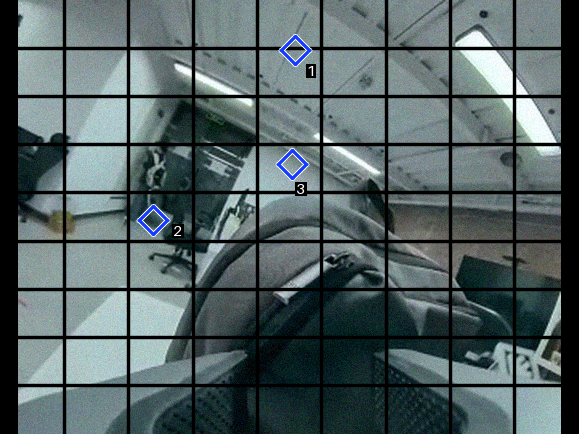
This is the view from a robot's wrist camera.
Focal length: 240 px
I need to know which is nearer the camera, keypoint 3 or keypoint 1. Keypoint 1
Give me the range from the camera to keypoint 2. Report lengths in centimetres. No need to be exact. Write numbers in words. Four hundred fifty-eight centimetres
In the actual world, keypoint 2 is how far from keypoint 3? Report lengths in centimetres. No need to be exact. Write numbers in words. Three hundred two centimetres
